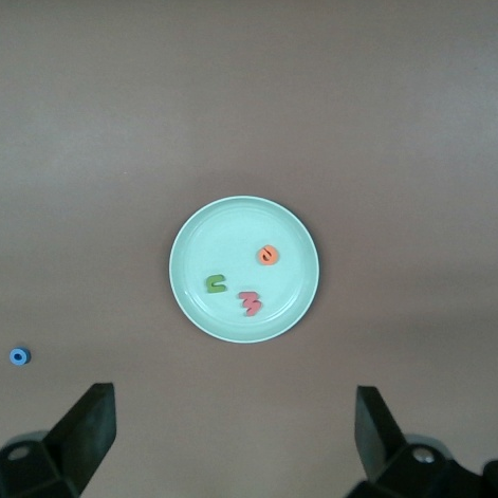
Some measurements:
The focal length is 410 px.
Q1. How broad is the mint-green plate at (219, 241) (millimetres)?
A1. I'd put it at 199 millimetres.

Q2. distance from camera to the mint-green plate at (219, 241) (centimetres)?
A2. The depth is 56.0 centimetres.

